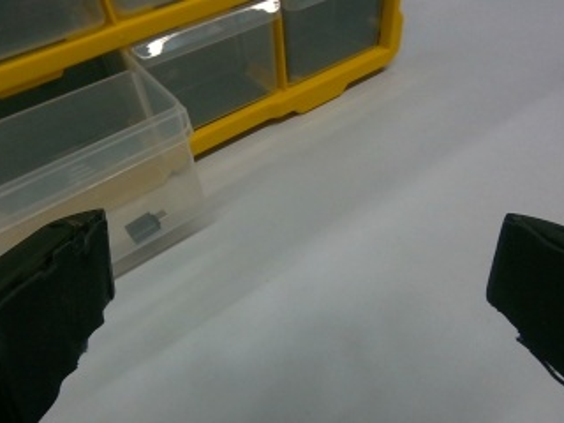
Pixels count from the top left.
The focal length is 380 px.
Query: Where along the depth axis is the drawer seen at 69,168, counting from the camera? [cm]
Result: around 16.9 cm
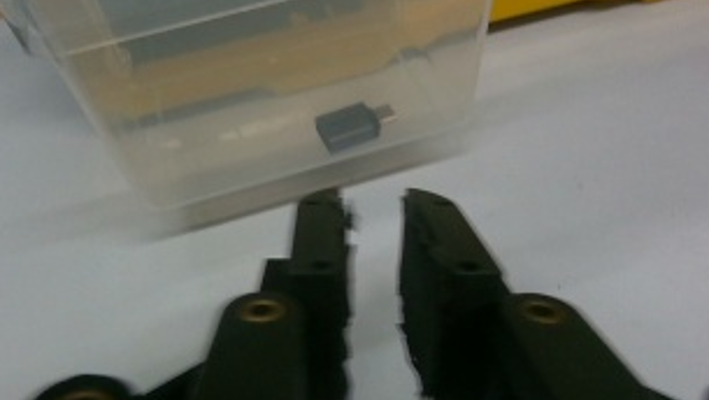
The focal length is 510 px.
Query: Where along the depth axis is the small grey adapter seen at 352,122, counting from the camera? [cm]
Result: around 16.6 cm
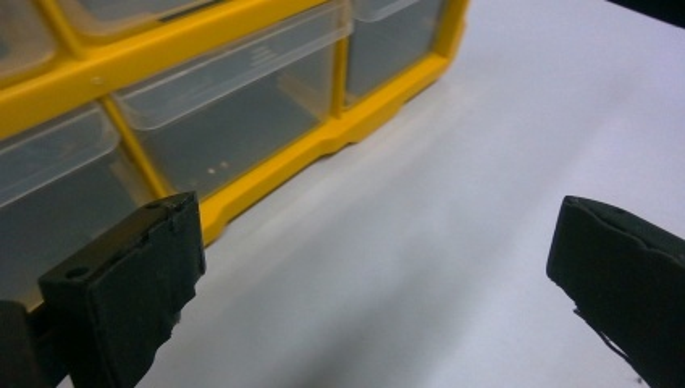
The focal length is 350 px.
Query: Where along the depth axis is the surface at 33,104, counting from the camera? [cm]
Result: around 10.2 cm
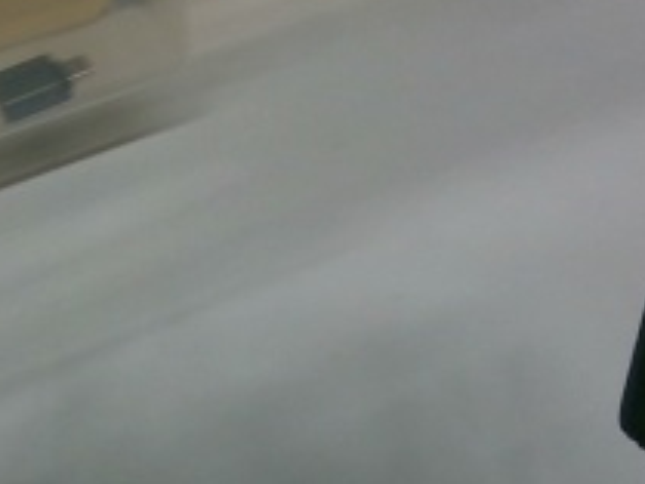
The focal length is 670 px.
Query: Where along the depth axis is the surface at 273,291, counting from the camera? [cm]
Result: around 16.5 cm
